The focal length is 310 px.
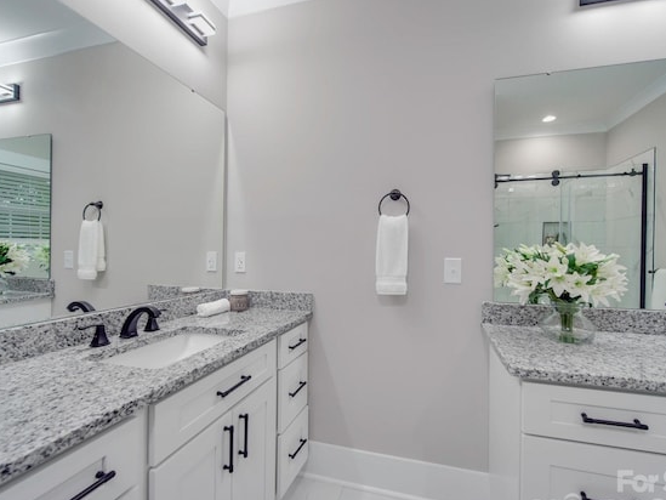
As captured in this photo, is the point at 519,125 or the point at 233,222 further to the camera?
the point at 233,222

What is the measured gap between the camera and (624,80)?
1.27m

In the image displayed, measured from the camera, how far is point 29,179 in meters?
1.12

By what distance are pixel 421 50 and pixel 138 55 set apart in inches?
52.1

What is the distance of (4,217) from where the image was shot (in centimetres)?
106

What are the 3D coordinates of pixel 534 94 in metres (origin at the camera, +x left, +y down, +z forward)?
(-0.95, -0.73, 1.37)

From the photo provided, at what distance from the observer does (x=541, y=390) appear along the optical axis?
0.90 m

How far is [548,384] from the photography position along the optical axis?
901 millimetres

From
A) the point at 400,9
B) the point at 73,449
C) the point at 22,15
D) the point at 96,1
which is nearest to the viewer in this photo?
the point at 73,449

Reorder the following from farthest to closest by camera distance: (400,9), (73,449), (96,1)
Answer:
(400,9) → (96,1) → (73,449)

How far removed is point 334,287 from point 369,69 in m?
1.18

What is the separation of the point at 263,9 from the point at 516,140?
5.25ft

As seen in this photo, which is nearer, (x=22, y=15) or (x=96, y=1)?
(x=22, y=15)

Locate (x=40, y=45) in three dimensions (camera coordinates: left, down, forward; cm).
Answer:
(99, -70, 112)

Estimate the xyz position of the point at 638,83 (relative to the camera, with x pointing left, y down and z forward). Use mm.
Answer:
(-1359, -739, 1257)

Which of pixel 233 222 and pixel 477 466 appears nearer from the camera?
pixel 477 466

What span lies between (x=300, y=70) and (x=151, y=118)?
0.82 meters

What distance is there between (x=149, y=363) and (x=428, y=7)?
6.72 feet

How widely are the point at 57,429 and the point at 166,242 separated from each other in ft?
3.69

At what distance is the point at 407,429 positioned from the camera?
1554 millimetres

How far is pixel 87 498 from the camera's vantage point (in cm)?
66

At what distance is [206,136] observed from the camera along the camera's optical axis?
71.6 inches

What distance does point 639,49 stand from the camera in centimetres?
123
